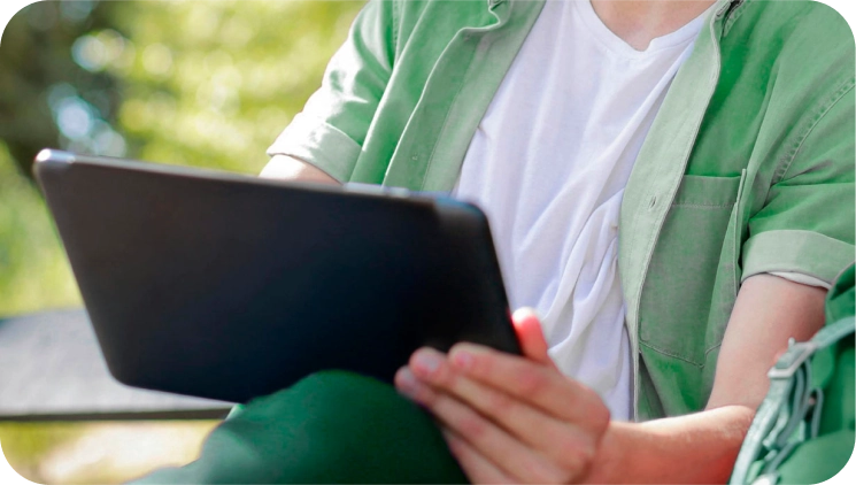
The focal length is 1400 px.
Input: I want the depth gap: how far behind the black tablet at (265, 275) is the chest pocket of green shirt at (689, 269)? Answer in centimetres.
Output: 20.8 centimeters.
Input: In three-dimensional space, how far apart are the point at (769, 241) and the black tablet at (265, 275)? Answer in centimetres.
Output: 35.1 centimeters.
Input: So how far away from us is the sleeve cuff at (318, 146) in this picture? Answer in centimetres.
Output: 107.2 centimeters.
Input: How far from the camera would you say the point at (425, 266) is? Answer in centimetres.
Output: 72.3 centimeters.
